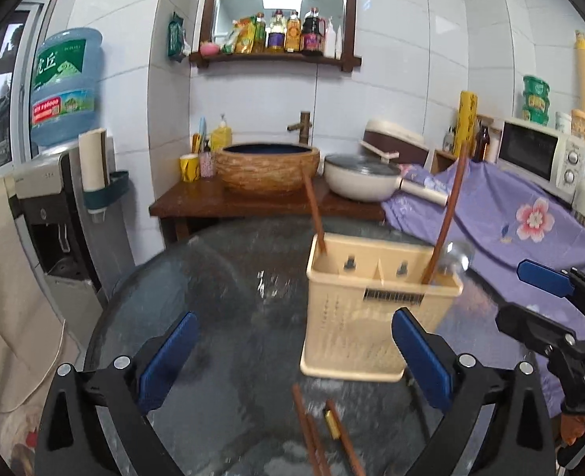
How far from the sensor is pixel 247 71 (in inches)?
35.36

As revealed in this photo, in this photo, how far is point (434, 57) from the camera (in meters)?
0.847

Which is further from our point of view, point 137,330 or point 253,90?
point 253,90

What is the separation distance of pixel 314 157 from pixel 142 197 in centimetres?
62.6

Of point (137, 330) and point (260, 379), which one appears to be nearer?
point (260, 379)

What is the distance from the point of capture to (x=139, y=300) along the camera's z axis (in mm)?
344

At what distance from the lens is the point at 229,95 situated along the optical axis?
3.106 feet

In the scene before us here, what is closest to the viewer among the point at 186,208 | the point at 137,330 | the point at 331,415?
the point at 331,415

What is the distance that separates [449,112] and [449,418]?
4.827 feet

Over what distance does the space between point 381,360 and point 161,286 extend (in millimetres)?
370

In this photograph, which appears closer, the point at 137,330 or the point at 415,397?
the point at 415,397

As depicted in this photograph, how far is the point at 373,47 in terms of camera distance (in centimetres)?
84.8

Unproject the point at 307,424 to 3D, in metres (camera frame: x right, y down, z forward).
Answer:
(0.015, 0.196, 0.200)

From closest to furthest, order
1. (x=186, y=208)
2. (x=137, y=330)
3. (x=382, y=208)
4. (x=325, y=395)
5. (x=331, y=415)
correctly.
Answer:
(x=331, y=415) < (x=325, y=395) < (x=137, y=330) < (x=186, y=208) < (x=382, y=208)

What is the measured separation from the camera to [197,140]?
97.3cm

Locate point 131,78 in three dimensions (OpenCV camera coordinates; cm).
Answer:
(-53.3, -52.8, 53.5)

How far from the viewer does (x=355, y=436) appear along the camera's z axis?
18.7cm

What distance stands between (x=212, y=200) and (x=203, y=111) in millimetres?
540

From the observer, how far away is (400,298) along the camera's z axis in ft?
0.598

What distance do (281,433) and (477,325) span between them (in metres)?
0.369

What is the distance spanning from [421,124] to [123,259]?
1524 mm

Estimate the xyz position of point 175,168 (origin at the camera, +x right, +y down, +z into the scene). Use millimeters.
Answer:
(-489, -291, 896)

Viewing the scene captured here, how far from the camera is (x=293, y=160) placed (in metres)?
0.718
